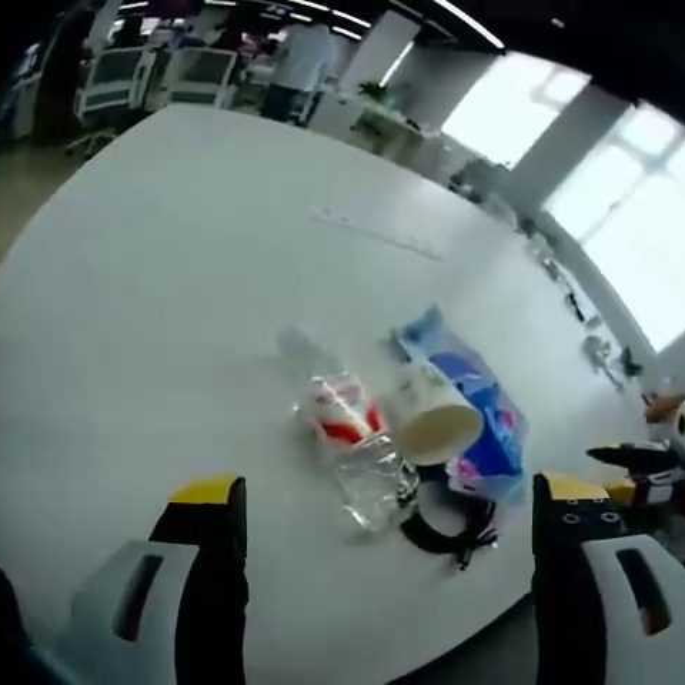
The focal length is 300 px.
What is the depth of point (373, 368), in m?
0.319
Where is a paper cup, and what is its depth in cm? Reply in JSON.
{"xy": [437, 424], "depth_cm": 22.6}
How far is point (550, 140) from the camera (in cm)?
208.6
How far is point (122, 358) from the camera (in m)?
0.182
